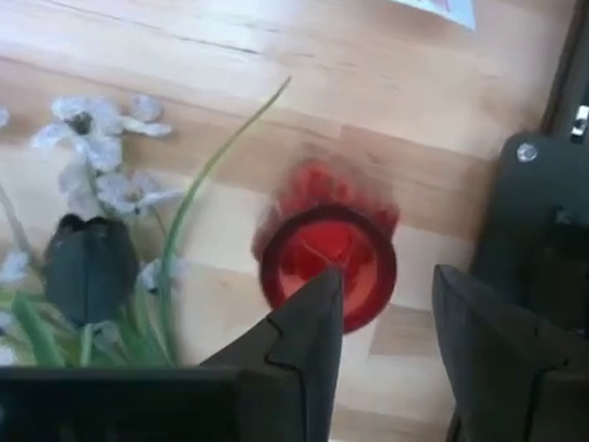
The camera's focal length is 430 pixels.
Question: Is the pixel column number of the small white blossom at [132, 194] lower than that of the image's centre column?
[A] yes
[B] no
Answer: [A]

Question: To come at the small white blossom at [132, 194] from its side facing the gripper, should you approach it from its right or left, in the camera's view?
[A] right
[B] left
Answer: [A]

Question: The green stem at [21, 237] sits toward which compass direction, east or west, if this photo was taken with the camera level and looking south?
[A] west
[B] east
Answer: [B]

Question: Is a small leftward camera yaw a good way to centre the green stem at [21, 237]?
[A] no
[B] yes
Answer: [B]

